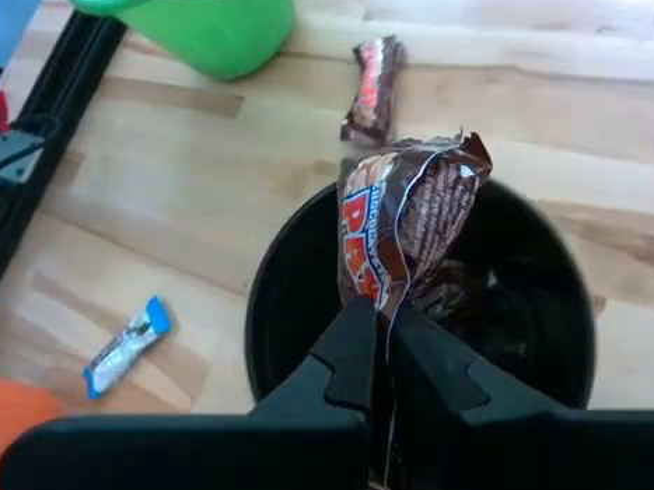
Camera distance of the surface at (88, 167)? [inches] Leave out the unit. 18.7
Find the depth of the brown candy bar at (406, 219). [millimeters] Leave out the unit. 100
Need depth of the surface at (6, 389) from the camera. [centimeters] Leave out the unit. 35.6
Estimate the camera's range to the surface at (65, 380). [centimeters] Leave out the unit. 40.6
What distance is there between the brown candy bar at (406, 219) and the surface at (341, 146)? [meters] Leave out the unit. 0.271
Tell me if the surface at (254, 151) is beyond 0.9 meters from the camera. No.
